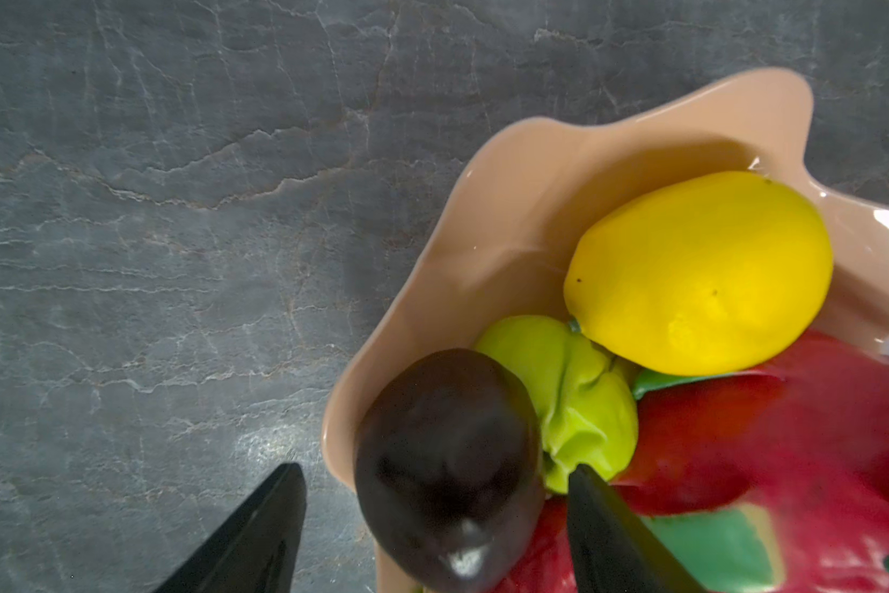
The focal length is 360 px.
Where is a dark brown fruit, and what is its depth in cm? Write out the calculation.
Position in the image: (445, 445)
Edges: (356, 484), (541, 464)
Size in the image = sqrt((541 - 356)**2 + (484 - 464)**2) = 186 px
Real size ~ 5.6 cm
Depth = focal length * real size / size in the image = 360 * 5.6 / 186 = 10.8 cm
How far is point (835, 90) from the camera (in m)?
0.19
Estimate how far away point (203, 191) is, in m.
0.16
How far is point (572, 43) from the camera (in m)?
0.17
